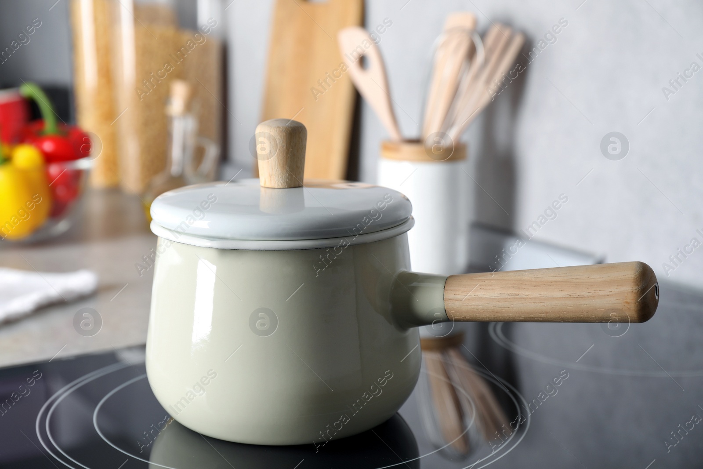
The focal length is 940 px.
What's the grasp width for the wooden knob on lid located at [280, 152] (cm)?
3.1
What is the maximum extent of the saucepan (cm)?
30.3
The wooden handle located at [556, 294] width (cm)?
3.1
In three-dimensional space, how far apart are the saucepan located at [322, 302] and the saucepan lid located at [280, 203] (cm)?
6.7
